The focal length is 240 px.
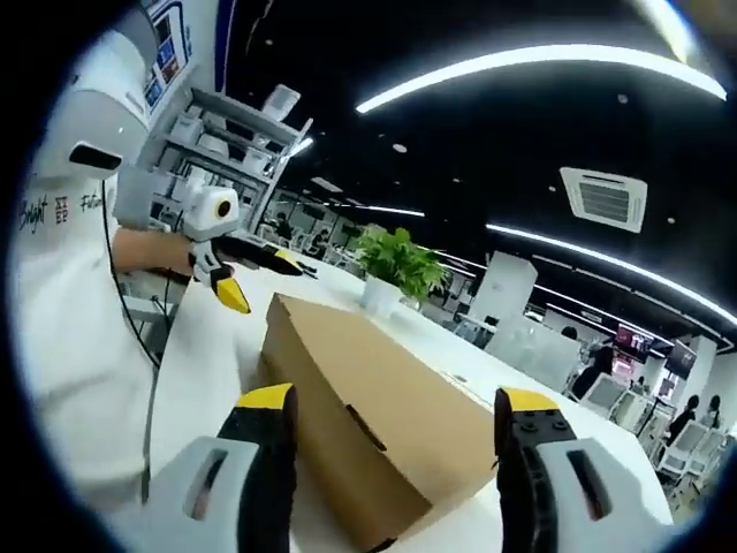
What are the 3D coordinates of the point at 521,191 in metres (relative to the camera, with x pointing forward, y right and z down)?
(2.795, 1.831, -1.215)

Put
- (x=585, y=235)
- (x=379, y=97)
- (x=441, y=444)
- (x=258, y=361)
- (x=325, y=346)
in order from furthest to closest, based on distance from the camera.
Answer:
(x=585, y=235) > (x=379, y=97) > (x=258, y=361) > (x=325, y=346) > (x=441, y=444)

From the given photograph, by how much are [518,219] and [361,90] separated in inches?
121.43

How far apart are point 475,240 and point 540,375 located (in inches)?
187.83

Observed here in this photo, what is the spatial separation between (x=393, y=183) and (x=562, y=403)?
183.05 inches

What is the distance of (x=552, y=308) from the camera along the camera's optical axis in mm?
4710

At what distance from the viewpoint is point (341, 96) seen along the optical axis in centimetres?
239.3

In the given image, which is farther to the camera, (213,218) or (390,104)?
(390,104)

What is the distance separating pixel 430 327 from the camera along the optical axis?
1.123 m

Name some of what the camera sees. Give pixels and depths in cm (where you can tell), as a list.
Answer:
- white shirt (69, 288)
- potted plant (397, 264): 86.2 cm

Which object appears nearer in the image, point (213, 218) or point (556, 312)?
point (213, 218)

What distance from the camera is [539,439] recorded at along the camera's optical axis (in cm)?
5.4

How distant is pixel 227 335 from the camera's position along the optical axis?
0.290 meters

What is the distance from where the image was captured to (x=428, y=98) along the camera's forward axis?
1.997 m

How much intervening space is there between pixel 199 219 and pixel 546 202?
11.597 ft

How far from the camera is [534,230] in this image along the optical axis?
3.525m

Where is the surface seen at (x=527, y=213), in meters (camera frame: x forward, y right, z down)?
(3.173, 2.161, -1.027)

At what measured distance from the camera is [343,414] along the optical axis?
13.4 cm
